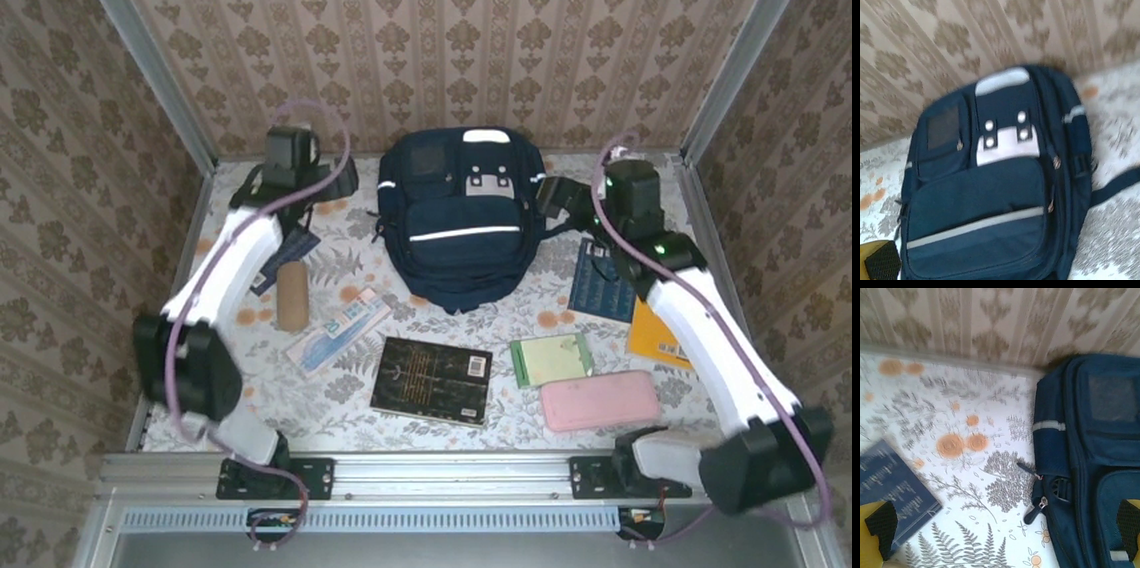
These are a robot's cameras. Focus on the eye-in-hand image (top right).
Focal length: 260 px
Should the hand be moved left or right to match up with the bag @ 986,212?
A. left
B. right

A

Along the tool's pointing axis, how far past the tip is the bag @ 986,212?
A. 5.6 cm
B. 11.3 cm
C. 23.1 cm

C

